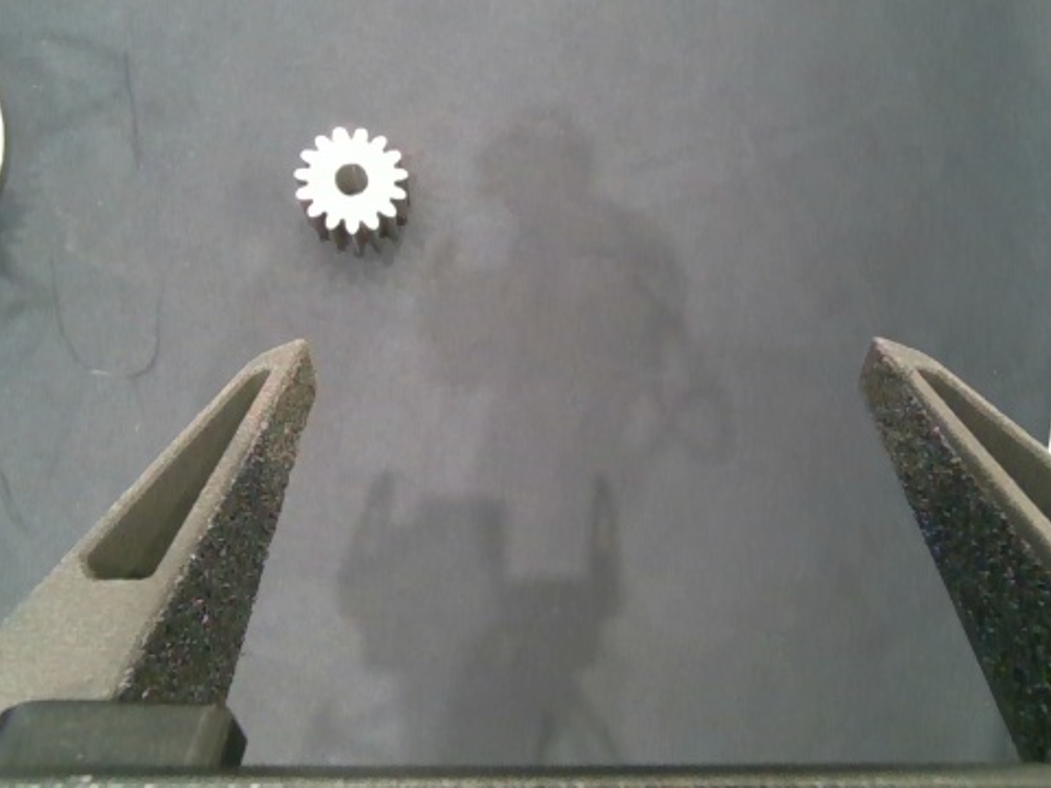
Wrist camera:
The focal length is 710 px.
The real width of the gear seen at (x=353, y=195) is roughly 5.0 cm.
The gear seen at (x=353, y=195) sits 34.3 cm from the camera.
